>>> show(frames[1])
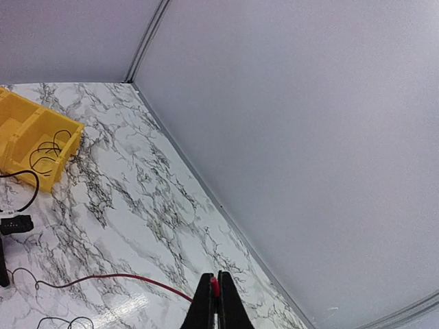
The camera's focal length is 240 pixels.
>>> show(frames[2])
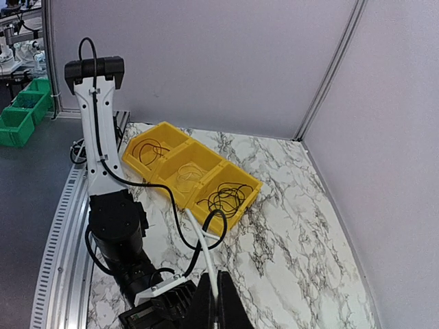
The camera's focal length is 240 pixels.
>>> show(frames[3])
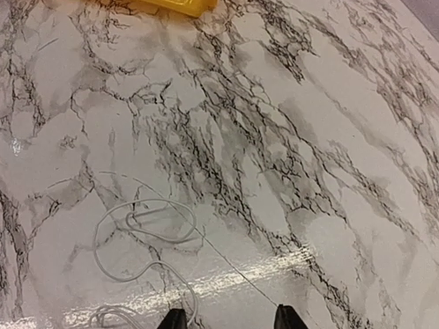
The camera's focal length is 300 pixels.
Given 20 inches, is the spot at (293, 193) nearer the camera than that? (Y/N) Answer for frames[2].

N

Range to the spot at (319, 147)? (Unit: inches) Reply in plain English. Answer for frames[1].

The camera is separated from the spot at (319, 147) by 19.0 inches.

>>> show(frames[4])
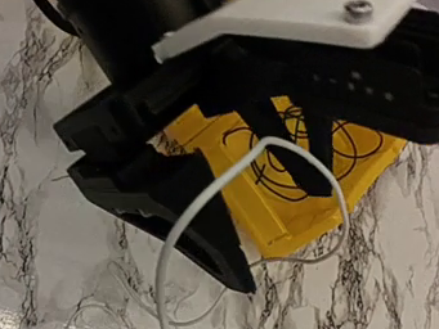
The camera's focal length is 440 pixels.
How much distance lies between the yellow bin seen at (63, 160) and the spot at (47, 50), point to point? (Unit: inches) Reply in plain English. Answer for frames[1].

The distance from the yellow bin seen at (63, 160) to the spot at (47, 50) is 19.1 inches.

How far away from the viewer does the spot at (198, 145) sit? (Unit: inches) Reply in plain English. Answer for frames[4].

Looking through the camera, the spot at (198, 145) is about 13.8 inches away.

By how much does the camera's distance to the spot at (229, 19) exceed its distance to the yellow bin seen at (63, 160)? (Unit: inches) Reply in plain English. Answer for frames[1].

The distance from the camera to the spot at (229, 19) exceeds that to the yellow bin seen at (63, 160) by 6.2 inches.

